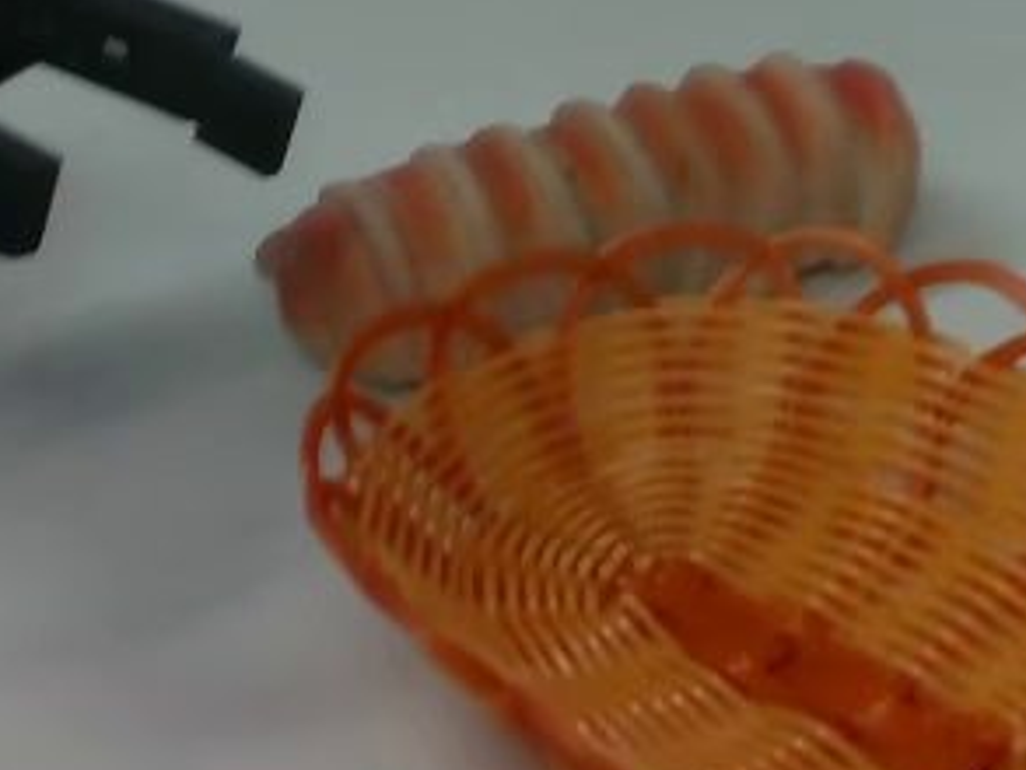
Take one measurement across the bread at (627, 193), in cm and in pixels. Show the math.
Actual size ≈ 14.4 cm
Opposite edges: (257, 268), (919, 134)
Size in the image = √((919 − 257)² + (268 − 134)²) = 675 px
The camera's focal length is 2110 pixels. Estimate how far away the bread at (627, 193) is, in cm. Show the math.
Distance = focal length × actual size / size in the image = 2110 × 14.4 / 675 = 45.0 cm
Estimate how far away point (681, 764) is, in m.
0.315
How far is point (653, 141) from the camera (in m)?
0.444
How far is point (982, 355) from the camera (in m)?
0.369
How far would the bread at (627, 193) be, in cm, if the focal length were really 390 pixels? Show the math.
Distance = focal length × actual size / size in the image = 390 × 14.4 / 675 = 8.3 cm
